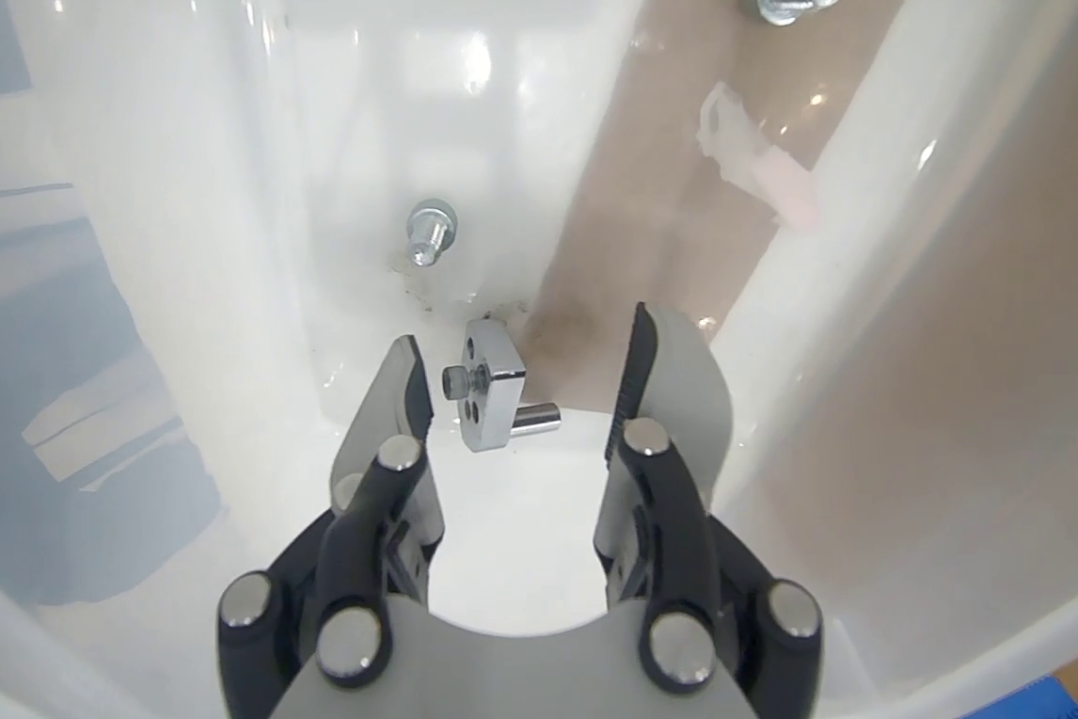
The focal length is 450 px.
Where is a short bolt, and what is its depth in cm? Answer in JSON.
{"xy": [430, 231], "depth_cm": 12.1}
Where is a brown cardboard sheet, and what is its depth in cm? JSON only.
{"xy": [674, 145], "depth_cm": 11.6}
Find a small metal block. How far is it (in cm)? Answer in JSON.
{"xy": [488, 399], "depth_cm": 12.7}
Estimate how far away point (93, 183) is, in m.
0.106
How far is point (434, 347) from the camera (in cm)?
14.8
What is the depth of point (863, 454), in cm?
15.3
